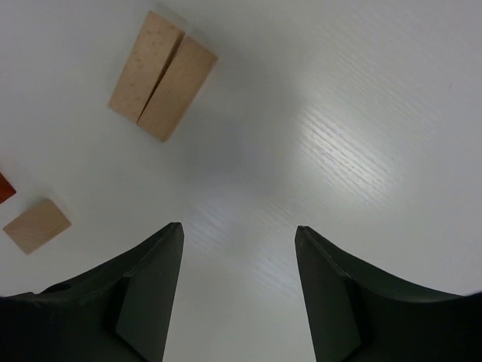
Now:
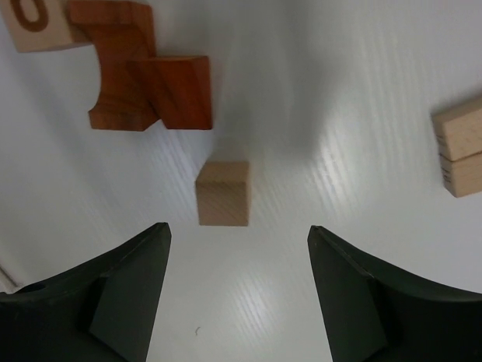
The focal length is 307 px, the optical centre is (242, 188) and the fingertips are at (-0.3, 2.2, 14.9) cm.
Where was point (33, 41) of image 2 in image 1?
out of view
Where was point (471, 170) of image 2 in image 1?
[151, 121]
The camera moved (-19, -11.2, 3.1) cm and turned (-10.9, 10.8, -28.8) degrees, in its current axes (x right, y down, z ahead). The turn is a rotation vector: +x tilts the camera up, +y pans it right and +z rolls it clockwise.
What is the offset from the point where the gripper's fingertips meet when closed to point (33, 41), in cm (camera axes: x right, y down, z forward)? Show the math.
In image 1: out of view, so can't triangulate
Depth by eye ≈ 14.3 cm
Right of the camera ≈ -9.9 cm
Down from the camera ≈ -6.9 cm
Offset = (right, down, depth) − fingertips = (-9.9, -6.9, 14.3) − (-0.3, 2.2, 14.9) = (-9.6, -9.1, -0.6) cm
Between the fingers? no
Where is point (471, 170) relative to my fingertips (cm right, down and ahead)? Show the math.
In image 1: (151, 121)
Lens distortion: small
Corrected for the turn = (151, 121) rotated by (10.9, -10.8, 28.8) degrees = (143, -6)
Shift in x = 143 − 471 = -328 px
Pixels from centre = 143 − 242 = -99 px
Depth = (focal length × move right − pixels from centre × move ahead) ÷ shift = (307 × (-19) − (-99) × 3.1) ÷ (-328) = (-5833 − (-306.9)) ÷ (-328) = -5526.1 ÷ (-328) = 16.8 cm
Right of the camera ≈ 12.7 cm
Down from the camera ≈ -1.0 cm
Offset = (right, down, depth) − fingertips = (12.7, -1.0, 16.8) − (-0.3, 2.2, 14.9) = (13.0, -3.2, 1.9) cm
Between the fingers? no
